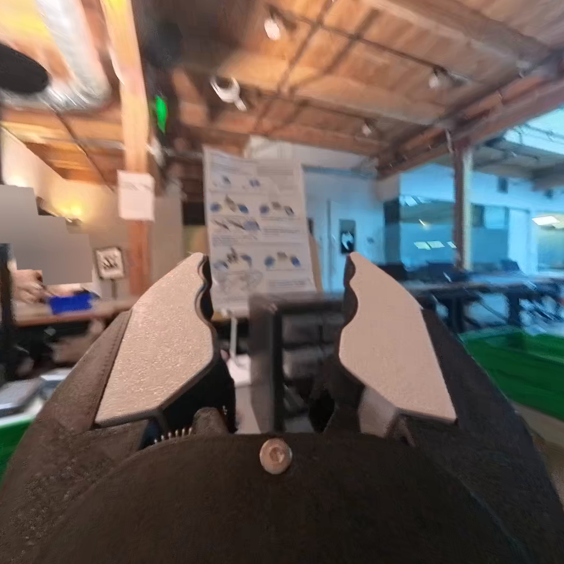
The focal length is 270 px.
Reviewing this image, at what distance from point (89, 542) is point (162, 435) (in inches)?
0.92

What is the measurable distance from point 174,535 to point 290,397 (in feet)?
1.13

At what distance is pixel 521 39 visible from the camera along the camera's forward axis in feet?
9.27

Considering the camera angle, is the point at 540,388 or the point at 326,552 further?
the point at 540,388

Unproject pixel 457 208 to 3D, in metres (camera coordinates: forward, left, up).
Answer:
(4.451, -2.939, 1.243)

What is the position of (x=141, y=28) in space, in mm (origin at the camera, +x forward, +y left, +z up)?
(2284, 1262, 2273)

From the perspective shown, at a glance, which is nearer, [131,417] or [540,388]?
[131,417]

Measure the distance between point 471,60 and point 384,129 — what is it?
1.66 metres

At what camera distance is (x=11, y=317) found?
3.951 feet

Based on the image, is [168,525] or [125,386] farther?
[125,386]

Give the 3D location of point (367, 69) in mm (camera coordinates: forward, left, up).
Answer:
(3288, -1082, 2700)

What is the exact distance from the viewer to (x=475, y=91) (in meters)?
3.76

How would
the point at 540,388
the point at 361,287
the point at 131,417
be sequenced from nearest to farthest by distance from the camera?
1. the point at 131,417
2. the point at 361,287
3. the point at 540,388

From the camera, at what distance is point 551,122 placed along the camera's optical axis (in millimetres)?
4604

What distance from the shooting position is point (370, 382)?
0.221ft

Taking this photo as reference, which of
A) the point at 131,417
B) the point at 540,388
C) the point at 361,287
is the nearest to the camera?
the point at 131,417

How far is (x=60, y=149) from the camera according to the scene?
4.79 meters

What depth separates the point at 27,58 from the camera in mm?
1097

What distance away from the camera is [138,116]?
2.50 m

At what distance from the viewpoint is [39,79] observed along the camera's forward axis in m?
1.20

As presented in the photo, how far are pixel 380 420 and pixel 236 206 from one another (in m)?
0.69

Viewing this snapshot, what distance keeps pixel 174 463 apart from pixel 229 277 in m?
0.61

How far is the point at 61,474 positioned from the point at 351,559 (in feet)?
0.17
